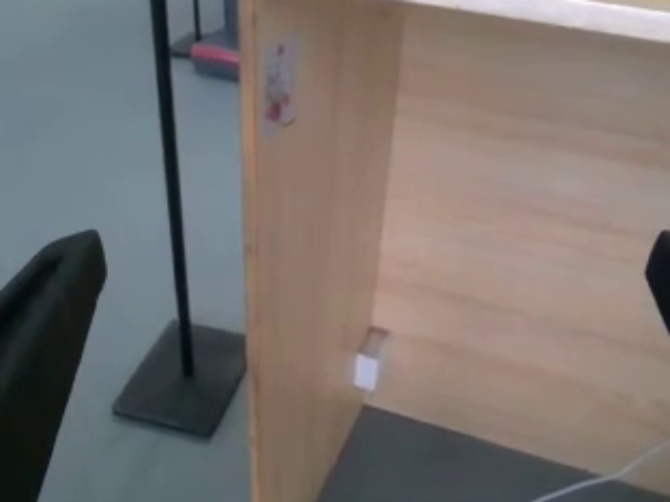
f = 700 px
How much further away from here is the point at (606, 468) than the point at (290, 477) in cm?
Answer: Just about 20cm.
How much further away from here is the point at (104, 157) than the point at (370, 222) in cm?
Answer: Just about 112cm.
How much further away from here is the point at (664, 417) than the point at (336, 86) in cm?
Answer: Just about 35cm.
